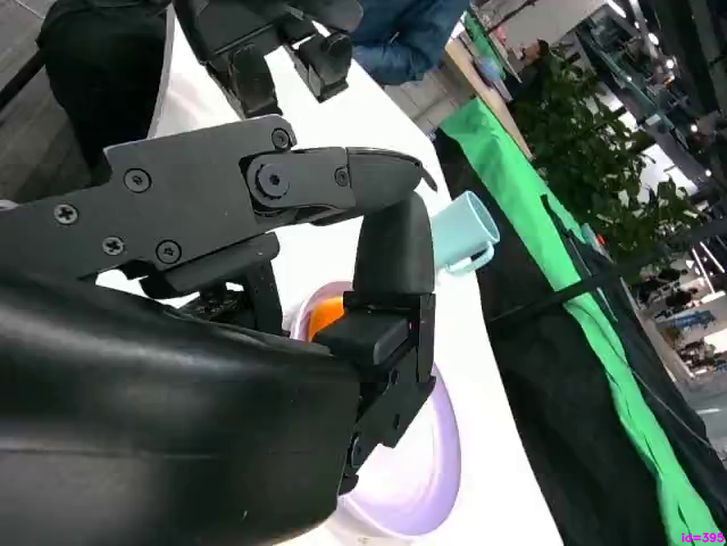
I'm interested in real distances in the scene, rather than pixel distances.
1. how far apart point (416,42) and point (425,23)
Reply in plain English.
About 0.038 m apart.
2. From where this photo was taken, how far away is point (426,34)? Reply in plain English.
It's roughly 0.856 m from the lens.
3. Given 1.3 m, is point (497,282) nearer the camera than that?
Yes
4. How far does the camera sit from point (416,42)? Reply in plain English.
Depth: 0.866 m.
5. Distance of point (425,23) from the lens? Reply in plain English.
The camera is 0.841 m from point (425,23).
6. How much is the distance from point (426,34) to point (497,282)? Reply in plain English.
Best guess: 0.504 m.
